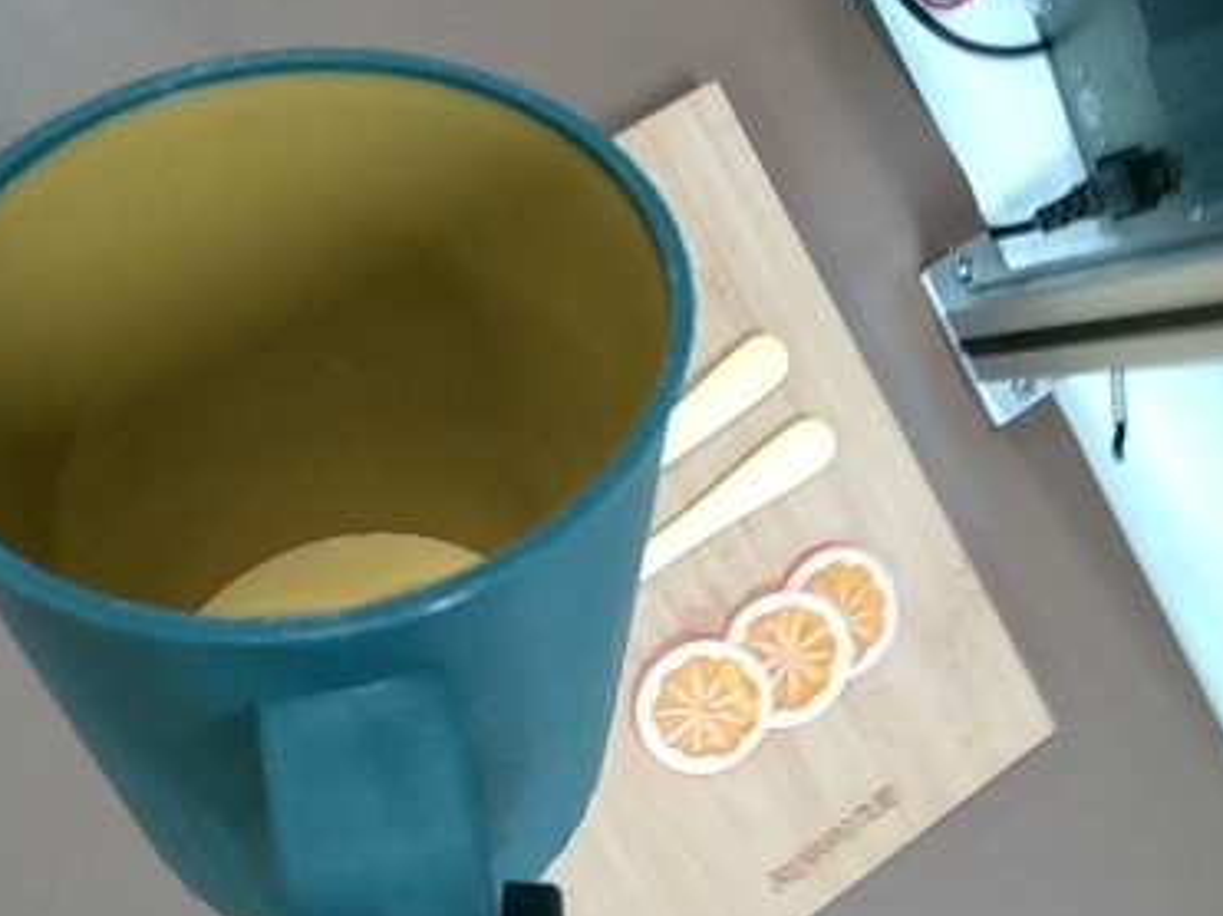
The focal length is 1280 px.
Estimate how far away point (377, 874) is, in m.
0.107
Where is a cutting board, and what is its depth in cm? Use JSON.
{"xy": [690, 871], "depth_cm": 54.1}
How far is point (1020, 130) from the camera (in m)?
0.593
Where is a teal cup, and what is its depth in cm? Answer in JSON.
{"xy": [281, 364], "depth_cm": 18.2}
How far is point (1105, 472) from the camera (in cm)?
60.5
